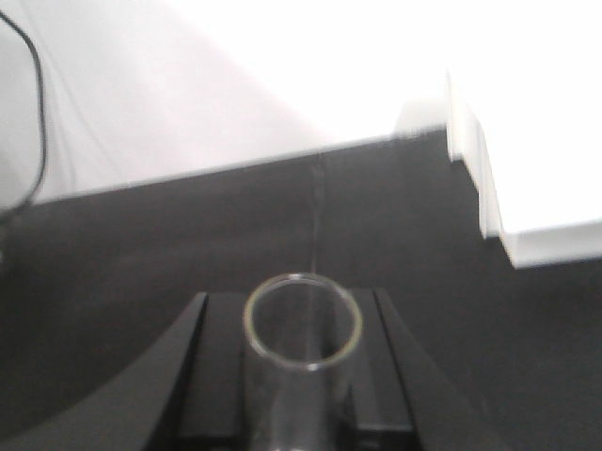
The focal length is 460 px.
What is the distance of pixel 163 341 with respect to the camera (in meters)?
0.09

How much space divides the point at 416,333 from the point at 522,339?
0.226ft

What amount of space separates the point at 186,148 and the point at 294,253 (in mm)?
268

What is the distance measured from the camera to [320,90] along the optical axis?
22.80 inches

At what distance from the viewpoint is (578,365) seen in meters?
0.29

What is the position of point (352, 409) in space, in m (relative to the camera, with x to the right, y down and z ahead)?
(0.011, 0.034, 0.079)

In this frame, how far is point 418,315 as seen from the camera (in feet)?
1.16

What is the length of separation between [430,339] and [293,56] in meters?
0.37

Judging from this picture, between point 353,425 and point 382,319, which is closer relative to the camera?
point 353,425

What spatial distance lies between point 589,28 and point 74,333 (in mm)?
571

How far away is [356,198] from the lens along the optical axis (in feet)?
1.66

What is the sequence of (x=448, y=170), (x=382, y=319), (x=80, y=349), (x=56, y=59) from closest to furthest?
(x=382, y=319) < (x=80, y=349) < (x=448, y=170) < (x=56, y=59)

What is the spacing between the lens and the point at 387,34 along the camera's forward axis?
534 millimetres

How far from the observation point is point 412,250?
0.41 meters

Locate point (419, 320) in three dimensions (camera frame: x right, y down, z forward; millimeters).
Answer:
(97, 84, 348)

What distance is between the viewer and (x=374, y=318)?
0.10 meters

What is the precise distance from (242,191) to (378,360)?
50.7 centimetres

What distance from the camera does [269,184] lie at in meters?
0.58

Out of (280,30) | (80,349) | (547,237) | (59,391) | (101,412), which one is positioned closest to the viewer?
(101,412)

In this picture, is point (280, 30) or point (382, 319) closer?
point (382, 319)

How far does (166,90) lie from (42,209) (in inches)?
10.81

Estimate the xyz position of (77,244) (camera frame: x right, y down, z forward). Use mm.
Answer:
(-262, 45, 581)

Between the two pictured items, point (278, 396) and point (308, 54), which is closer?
point (278, 396)
